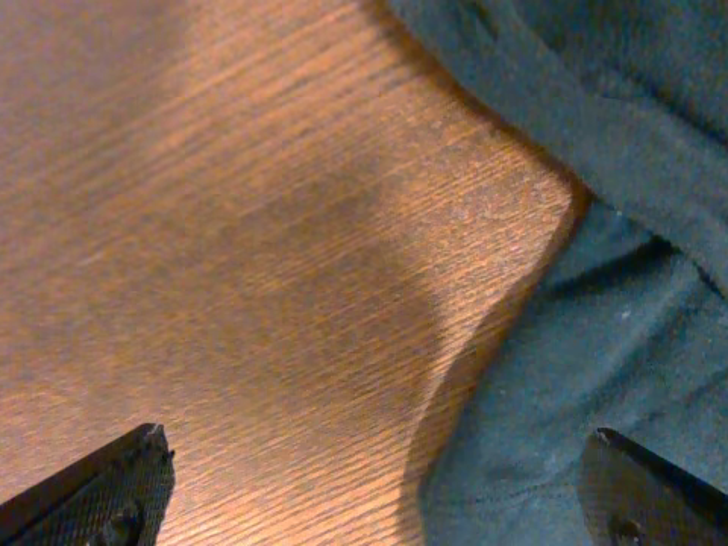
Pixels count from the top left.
3D distance between the spot at (302, 153) and the spot at (631, 225): 3.9 inches.
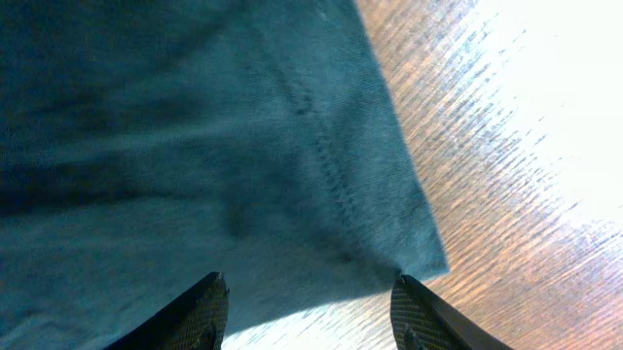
3D distance between the spot at (252, 117) and the spot at (157, 68): 1.2 inches.
